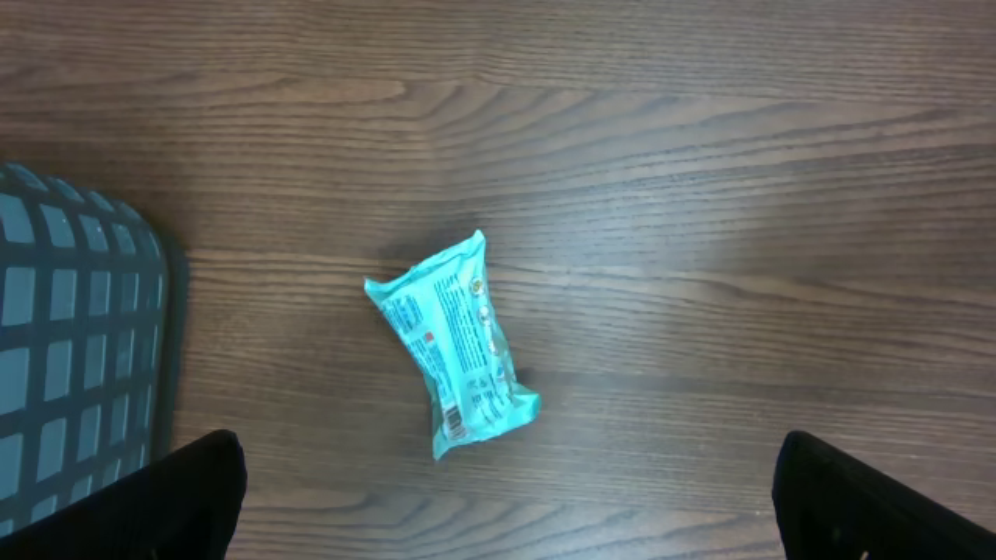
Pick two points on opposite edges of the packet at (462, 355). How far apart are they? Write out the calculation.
True span ≈ 11.9 cm
Opposite edges: (423, 261), (496, 436)
Apparent span = √((496 − 423)² + (436 − 261)²) = 190 px
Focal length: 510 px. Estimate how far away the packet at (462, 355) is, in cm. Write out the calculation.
Distance = focal length × true span ÷ apparent span = 510 × 11.9 ÷ 190 = 31.9 cm
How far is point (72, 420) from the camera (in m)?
0.24
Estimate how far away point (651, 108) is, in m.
0.34
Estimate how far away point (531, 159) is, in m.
0.34
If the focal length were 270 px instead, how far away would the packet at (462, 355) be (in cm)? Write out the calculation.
Distance = focal length × true span ÷ apparent span = 270 × 11.9 ÷ 190 = 16.9 cm
